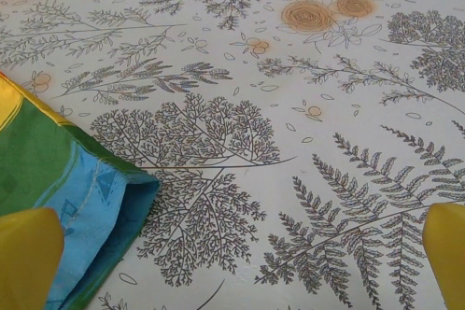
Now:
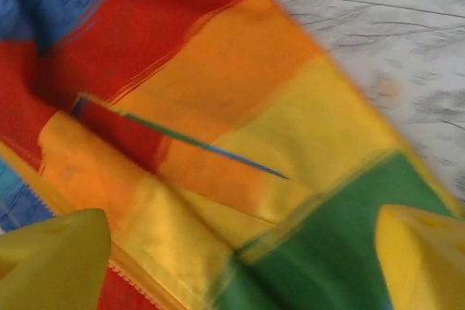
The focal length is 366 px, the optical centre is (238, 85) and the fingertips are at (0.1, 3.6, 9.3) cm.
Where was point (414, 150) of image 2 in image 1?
[58, 113]
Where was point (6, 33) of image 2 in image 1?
out of view
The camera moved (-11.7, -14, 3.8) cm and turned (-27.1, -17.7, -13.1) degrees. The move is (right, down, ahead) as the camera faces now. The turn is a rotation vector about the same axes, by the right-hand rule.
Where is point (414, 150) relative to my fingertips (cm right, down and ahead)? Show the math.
Match in image 1: (58, 113)
Lens distortion: small
Corrected for the turn = (58, 113) rotated by (27.1, 17.7, 13.1) degrees = (192, -92)
Shift in y = -92 − 150 = -242 px
Pixels from centre = -92 − 85 = -177 px
Depth = (focal length × move down − pixels from centre × move ahead) ÷ shift = (366 × (-14) − (-177) × 3.8) ÷ (-242) = (-5124 − (-672.6)) ÷ (-242) = -4451.4 ÷ (-242) = 18.4 cm
Right of the camera = (x − centre x) × depth ÷ focal length = (414 − 238) × 18.4 ÷ 366 = 8.8 cm
Down from the camera = (y − centre y) × depth ÷ focal length = (150 − 85) × 18.4 ÷ 366 = 3.3 cm
From the fingertips = (right, down, depth) − fingertips = (8.8, 3.3, 18.4) − (0.1, 3.6, 9.3) = (8.7, -0.3, 9.1) cm
Is that point where the fingertips would close? no
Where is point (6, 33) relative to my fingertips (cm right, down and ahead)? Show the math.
Match in image 1: out of view, so can't triangulate
Estimated depth ≈ 20.8 cm
Right of the camera ≈ -13.4 cm
Down from the camera ≈ -3.0 cm
From the fingertips = (right, down, depth) − fingertips = (-13.4, -3.0, 20.8) − (0.1, 3.6, 9.3) = (-13.5, -6.6, 11.5) cm
Is that point where the fingertips would close? no
